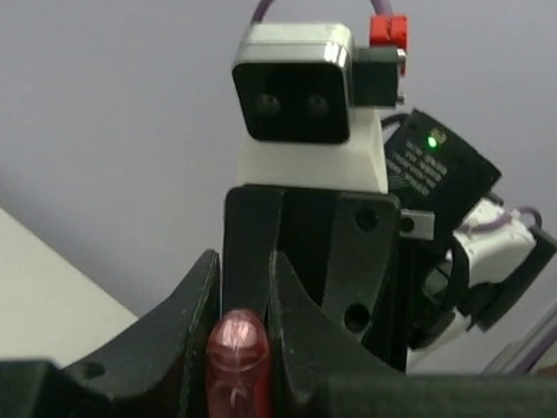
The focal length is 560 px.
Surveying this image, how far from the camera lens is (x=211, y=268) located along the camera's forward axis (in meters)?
0.133

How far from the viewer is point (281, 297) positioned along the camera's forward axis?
11.3 cm

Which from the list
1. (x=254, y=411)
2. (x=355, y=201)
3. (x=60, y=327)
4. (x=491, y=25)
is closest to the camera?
(x=254, y=411)

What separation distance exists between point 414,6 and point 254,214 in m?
0.628

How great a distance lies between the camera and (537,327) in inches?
29.55

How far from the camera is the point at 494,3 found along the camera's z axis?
716mm

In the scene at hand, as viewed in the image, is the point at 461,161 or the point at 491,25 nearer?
the point at 461,161

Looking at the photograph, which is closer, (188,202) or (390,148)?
(390,148)

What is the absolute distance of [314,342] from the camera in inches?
3.51

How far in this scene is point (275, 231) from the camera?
7.46 inches

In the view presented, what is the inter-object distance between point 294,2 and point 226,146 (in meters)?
0.217

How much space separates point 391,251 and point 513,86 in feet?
2.090

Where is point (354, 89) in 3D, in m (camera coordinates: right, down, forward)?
(0.027, -0.043, 0.199)

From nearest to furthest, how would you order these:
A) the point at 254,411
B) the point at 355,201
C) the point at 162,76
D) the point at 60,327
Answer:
the point at 254,411 → the point at 355,201 → the point at 60,327 → the point at 162,76

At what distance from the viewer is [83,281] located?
0.785 m

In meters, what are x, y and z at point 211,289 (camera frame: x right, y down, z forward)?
(-0.015, 0.018, 0.122)

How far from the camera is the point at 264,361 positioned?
0.335 feet

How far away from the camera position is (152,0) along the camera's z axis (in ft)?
2.534

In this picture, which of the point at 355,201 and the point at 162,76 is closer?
the point at 355,201

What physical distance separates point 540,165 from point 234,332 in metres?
0.735

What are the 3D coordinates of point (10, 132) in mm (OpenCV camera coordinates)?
(-400, -114, 822)

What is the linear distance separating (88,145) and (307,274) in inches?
27.15

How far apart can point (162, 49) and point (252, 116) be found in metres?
0.626
